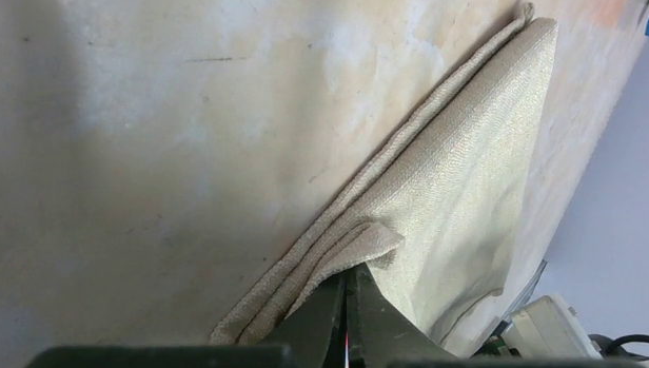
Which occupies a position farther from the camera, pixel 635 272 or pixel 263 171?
pixel 635 272

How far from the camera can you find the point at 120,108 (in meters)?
0.075

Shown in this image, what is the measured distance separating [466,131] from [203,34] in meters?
0.113

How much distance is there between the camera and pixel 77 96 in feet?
0.225

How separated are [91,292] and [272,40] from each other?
5.9 centimetres

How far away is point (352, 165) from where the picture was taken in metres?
0.137

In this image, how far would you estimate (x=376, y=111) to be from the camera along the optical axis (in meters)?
0.135

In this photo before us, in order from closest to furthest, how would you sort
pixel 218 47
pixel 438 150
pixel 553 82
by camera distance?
pixel 218 47 < pixel 438 150 < pixel 553 82

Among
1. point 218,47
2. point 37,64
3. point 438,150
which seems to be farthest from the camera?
point 438,150

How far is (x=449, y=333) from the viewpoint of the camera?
33.8 centimetres

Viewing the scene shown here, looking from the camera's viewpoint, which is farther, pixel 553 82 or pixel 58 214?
pixel 553 82

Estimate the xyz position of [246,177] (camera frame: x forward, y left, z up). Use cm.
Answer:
(10.3, 1.7, 0.1)

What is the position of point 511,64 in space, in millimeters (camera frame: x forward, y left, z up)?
(180, -75, 47)

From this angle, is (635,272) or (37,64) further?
(635,272)

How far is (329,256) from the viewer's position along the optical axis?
133 mm

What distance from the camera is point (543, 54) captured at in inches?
7.64

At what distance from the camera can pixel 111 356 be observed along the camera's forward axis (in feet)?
0.110

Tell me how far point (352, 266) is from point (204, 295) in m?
0.043

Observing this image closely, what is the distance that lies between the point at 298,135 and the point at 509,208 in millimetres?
214

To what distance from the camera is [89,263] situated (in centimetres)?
8.1

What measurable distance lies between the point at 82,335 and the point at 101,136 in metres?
0.039

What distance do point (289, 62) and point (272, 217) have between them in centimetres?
3.9

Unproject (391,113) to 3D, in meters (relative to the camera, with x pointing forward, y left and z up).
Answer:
(0.143, -0.021, 0.022)
